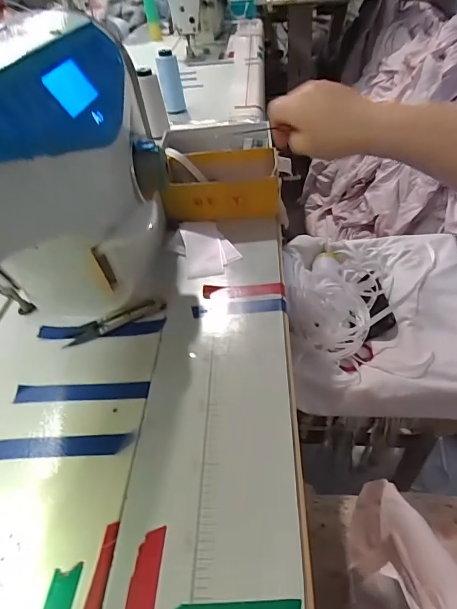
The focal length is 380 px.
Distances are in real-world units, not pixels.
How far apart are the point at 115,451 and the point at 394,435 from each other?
1.619 ft

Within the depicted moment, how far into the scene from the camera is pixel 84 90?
0.988ft

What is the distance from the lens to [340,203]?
137.6 centimetres

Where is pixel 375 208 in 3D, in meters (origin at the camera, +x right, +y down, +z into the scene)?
(0.499, -0.322, 1.276)

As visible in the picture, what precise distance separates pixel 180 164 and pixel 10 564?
1.477 feet

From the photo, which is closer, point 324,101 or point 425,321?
point 324,101

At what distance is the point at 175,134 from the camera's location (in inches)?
23.92

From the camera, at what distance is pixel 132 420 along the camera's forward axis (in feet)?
1.01

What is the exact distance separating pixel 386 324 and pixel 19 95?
0.58m

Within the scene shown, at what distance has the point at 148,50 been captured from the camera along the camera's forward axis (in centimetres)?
144.3

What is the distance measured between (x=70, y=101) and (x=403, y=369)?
1.703 feet

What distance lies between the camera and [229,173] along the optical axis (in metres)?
0.54

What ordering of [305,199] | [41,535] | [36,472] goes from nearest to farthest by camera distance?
[41,535]
[36,472]
[305,199]

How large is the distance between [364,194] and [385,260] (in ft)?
2.25

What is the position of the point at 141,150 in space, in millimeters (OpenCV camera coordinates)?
(-79, -141, 371)

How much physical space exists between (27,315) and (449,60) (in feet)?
4.17

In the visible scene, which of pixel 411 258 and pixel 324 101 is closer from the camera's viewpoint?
pixel 324 101

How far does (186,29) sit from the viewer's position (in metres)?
1.17

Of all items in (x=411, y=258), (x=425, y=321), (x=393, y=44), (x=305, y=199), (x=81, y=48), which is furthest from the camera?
(x=305, y=199)

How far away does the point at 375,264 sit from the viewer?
2.405 ft

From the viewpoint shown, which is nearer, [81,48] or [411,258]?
[81,48]

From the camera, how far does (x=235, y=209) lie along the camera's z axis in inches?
19.26

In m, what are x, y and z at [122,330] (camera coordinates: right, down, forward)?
(-0.103, 0.026, 0.381)
